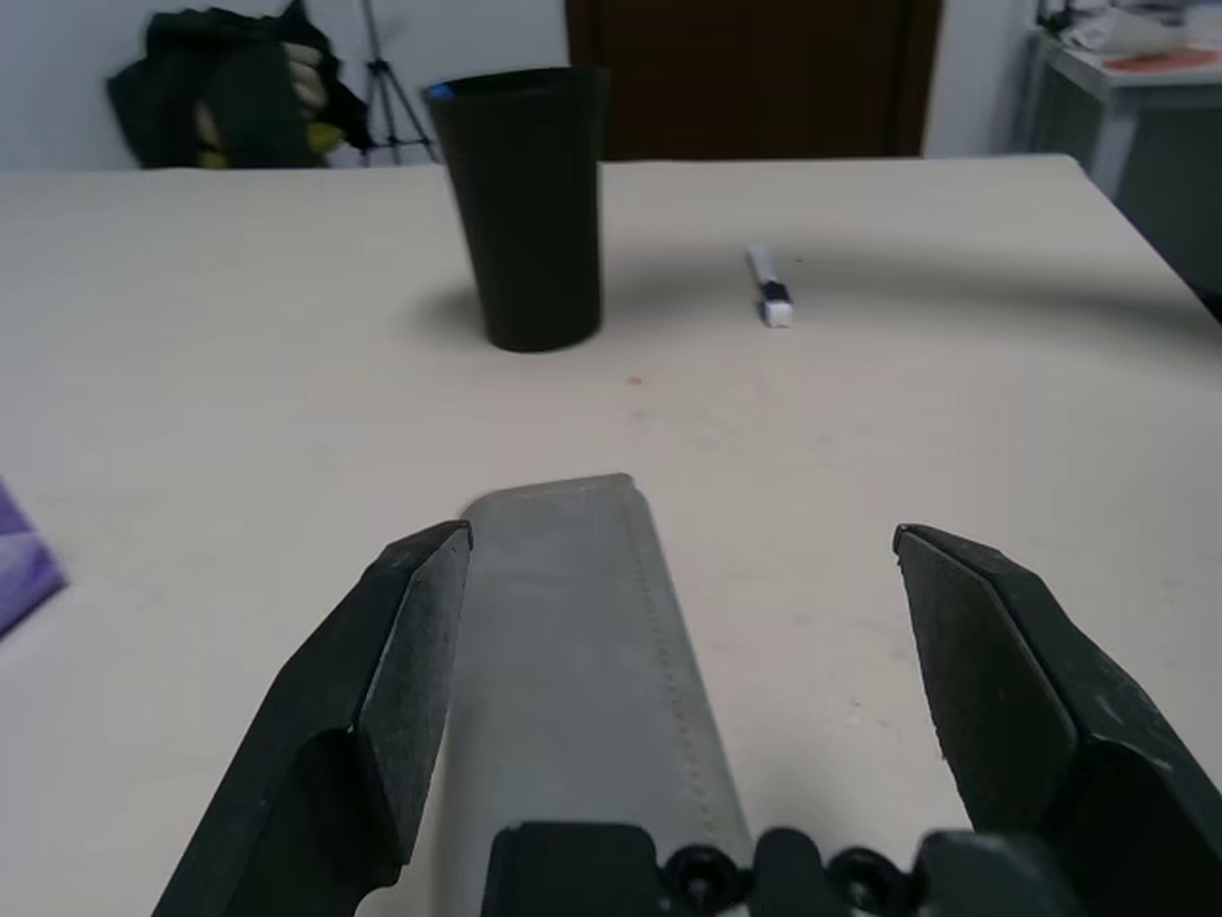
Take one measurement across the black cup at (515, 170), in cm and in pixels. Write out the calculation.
Actual size ≈ 13.4 cm
Edge pixels: (515, 71), (515, 350)
Size in the image = 350 − 71 = 279 px
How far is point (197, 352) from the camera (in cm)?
40.0
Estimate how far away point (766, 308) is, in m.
0.368
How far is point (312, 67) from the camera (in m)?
1.645
